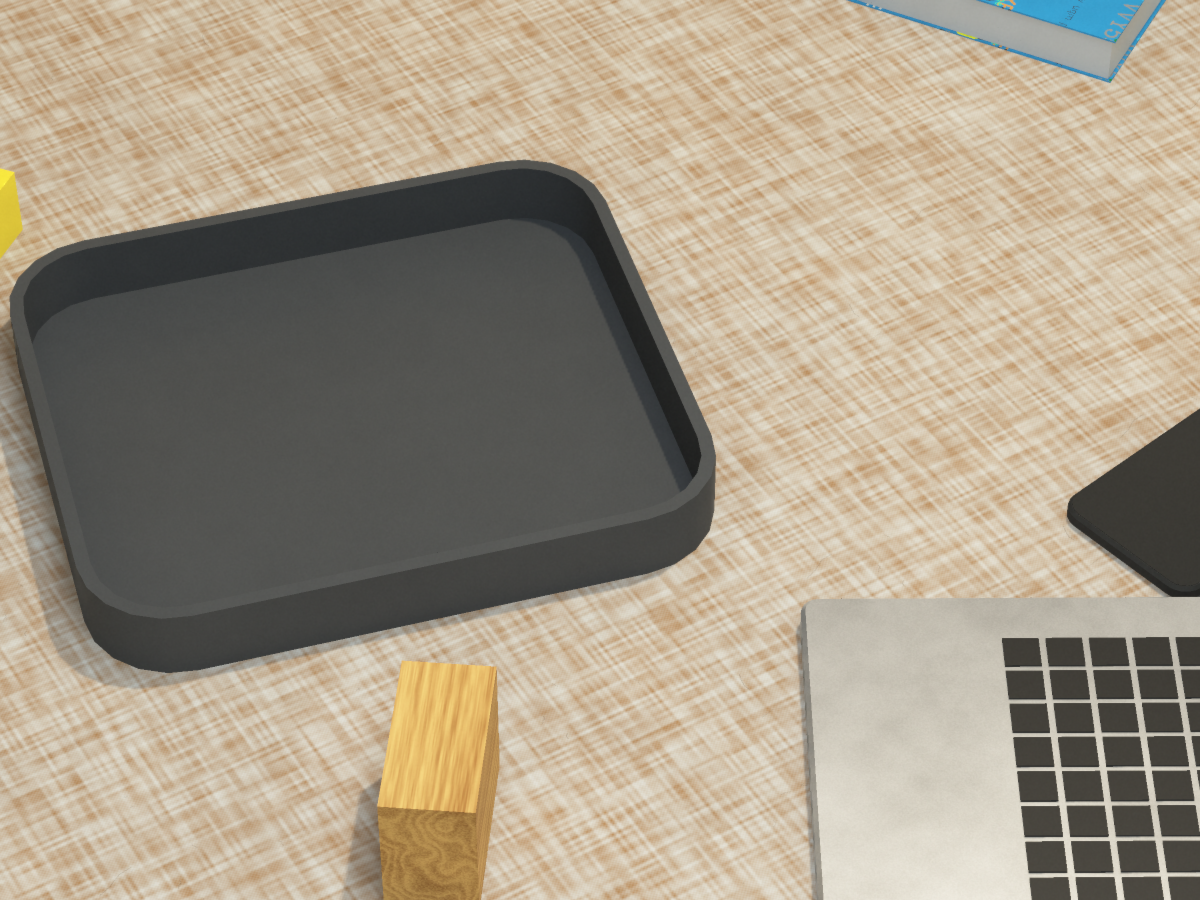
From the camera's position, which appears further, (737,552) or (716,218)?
(716,218)

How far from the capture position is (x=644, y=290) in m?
1.712

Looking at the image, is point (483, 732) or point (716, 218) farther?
point (716, 218)

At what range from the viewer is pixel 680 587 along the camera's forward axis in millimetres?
1624

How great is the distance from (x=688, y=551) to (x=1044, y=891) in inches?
9.77

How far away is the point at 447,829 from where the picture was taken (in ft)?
4.787

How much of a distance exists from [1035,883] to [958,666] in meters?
0.123

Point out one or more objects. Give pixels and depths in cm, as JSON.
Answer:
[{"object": "tray", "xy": [356, 414], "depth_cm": 169.9}]

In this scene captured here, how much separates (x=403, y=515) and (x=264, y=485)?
0.067 m

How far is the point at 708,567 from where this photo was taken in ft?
5.356

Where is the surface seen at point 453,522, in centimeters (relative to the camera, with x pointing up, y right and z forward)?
(-3.3, -6.7, 164.9)

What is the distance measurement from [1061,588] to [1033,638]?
0.047 meters

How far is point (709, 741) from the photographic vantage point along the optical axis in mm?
1559

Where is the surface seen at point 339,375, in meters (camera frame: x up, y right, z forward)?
(0.035, -0.124, 1.718)

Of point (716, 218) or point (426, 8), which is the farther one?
point (426, 8)

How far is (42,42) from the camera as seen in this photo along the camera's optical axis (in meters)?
1.903

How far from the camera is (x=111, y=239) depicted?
1739 mm

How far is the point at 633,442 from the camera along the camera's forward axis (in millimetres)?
1685
